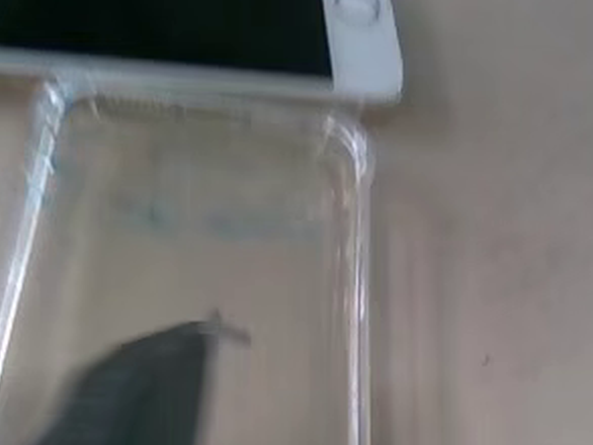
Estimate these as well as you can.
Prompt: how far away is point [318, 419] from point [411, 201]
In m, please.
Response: 0.052 meters

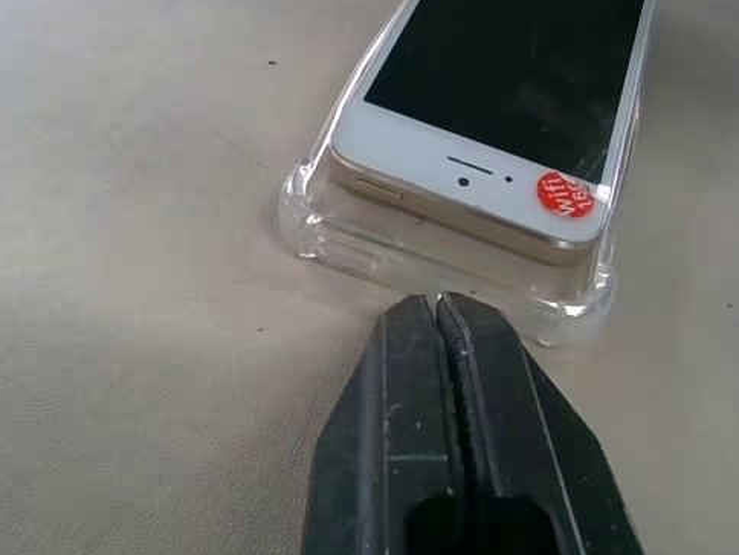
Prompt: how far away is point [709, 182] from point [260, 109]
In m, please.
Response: 0.100 meters

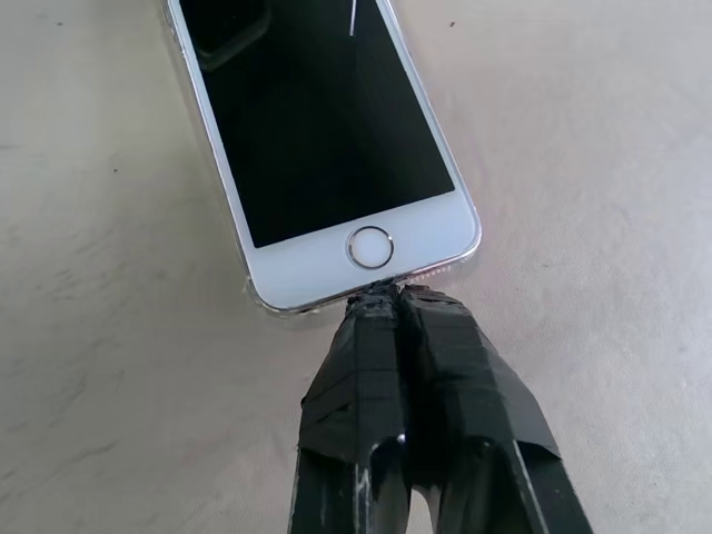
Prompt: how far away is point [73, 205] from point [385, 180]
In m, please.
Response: 0.078 meters

